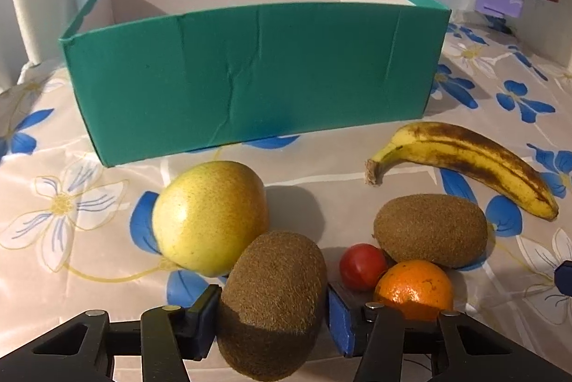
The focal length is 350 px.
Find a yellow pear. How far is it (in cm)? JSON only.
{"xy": [209, 215], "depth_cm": 15.8}
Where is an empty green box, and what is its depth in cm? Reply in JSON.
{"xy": [251, 85], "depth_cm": 22.7}
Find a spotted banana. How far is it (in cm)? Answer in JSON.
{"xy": [465, 159], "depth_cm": 23.6}
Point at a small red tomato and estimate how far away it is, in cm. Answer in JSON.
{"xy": [363, 264], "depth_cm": 17.7}
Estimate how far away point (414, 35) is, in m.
0.23
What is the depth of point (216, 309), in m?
0.13
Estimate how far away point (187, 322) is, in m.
0.10
